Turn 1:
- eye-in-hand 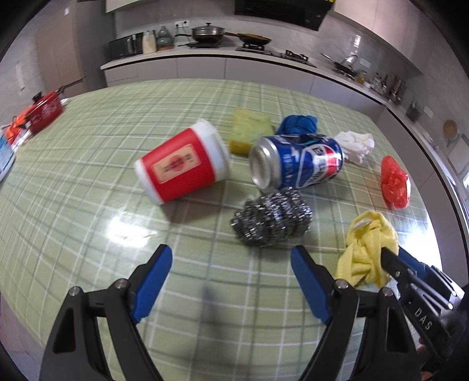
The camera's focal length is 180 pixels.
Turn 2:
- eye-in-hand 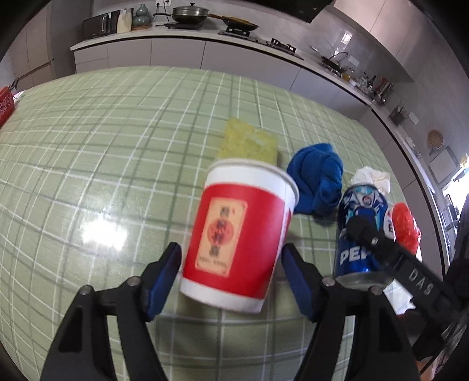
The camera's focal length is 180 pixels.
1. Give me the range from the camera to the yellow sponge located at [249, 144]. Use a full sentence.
The estimated depth of the yellow sponge located at [249, 144] from the camera is 6.7 inches.
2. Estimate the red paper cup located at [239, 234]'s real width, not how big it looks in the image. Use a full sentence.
The physical width of the red paper cup located at [239, 234] comes out to 2.0 inches.
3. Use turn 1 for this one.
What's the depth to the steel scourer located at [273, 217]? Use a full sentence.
Judging by eye, the steel scourer located at [273, 217] is 5.4 inches from the camera.
